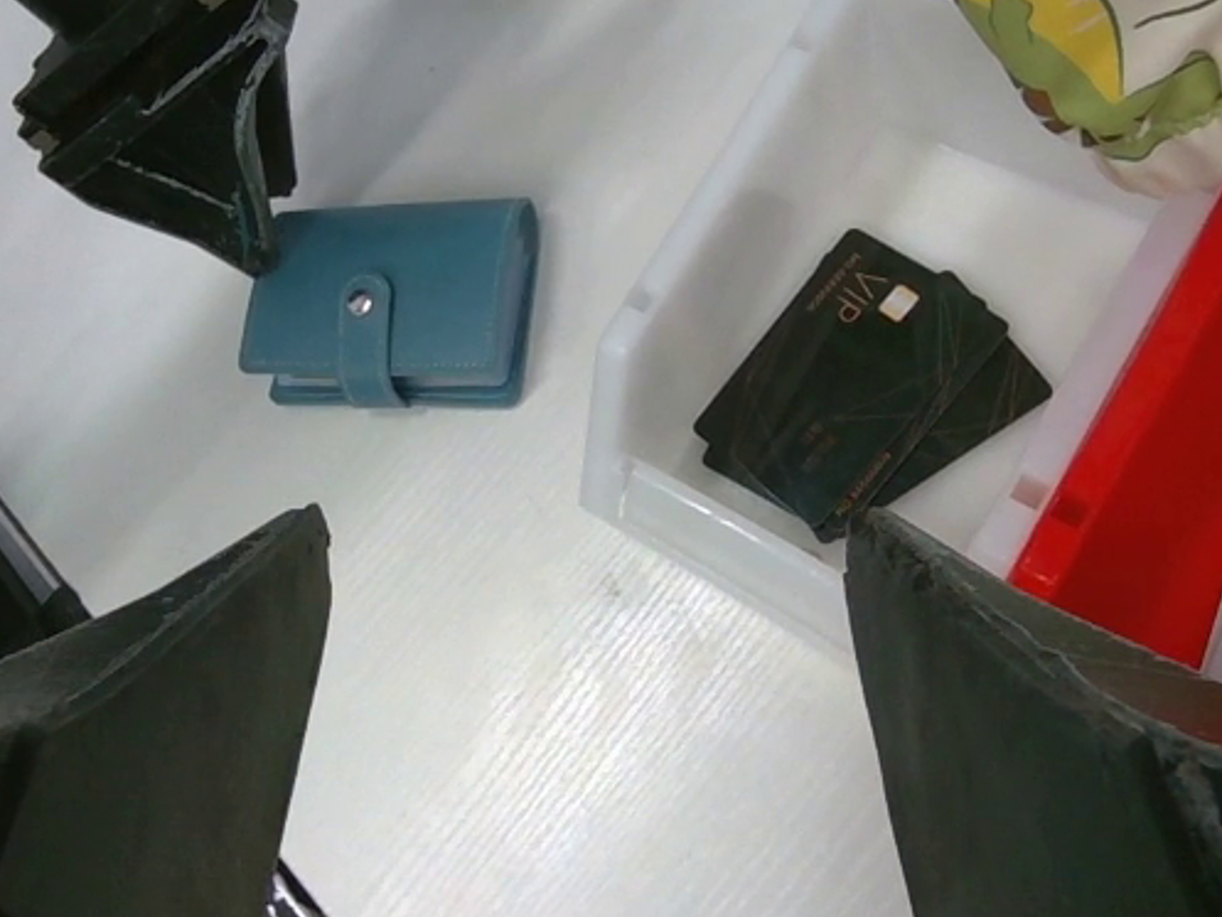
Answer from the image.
From the camera's view, does the black card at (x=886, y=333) sit to the right or to the left of the card holder at (x=394, y=306)? Answer: Right
In which direction, left or right, would the white bin at (x=893, y=146) need to slide to be horizontally centred in this wrist-camera image? Answer: Left
Toward the black card, does the white bin at (x=893, y=146) need to move up or down in the image? Answer: Down
To put the white bin at (x=893, y=146) at the card holder at (x=394, y=306), which way in the frame must it move? Answer with up or down. Answer: Down
Is the black card less wide than 9 cm? True or false? Answer: True
